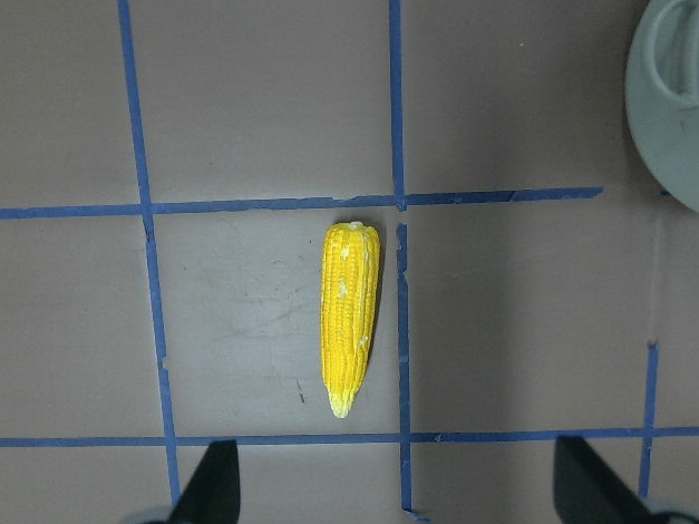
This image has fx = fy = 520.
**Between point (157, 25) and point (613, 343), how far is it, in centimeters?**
50.9

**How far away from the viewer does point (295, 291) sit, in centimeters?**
49.4

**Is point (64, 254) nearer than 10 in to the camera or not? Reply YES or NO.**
NO

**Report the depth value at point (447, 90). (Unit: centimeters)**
45.7

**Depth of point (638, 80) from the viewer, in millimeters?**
421

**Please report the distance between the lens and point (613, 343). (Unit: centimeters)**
49.0

